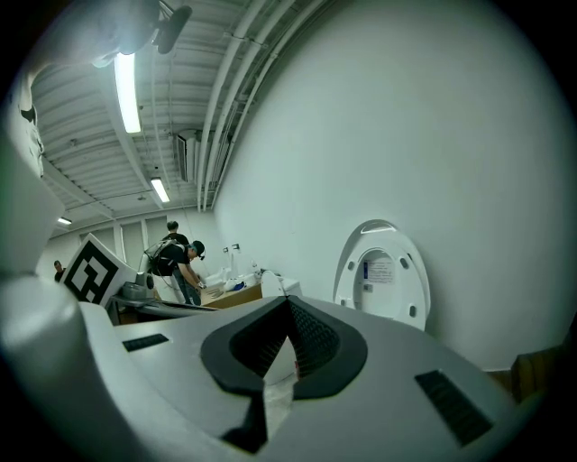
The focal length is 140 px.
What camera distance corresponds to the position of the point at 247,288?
1.20 meters

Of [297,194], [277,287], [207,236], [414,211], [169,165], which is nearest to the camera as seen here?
[414,211]

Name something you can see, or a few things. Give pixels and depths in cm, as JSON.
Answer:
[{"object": "seat", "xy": [384, 276], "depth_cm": 50.4}]

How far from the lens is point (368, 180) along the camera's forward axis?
592 mm

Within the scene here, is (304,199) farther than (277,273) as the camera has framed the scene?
No

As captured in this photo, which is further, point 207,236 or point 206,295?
point 207,236

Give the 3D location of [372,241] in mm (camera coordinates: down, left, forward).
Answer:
(50, -389, 562)

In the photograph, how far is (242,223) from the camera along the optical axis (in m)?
2.09

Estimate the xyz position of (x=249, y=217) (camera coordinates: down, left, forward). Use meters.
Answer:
(-0.171, 0.522, 1.805)

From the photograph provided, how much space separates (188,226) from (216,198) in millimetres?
1538

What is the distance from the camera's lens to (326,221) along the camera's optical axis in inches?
32.99

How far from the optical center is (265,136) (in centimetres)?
120.8

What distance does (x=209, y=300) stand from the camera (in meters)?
1.00

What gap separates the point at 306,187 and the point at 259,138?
0.91 m

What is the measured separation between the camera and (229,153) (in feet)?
6.33

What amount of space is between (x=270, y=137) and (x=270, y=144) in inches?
2.82

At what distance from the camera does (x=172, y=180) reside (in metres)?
2.44

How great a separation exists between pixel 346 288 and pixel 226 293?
41.60 inches
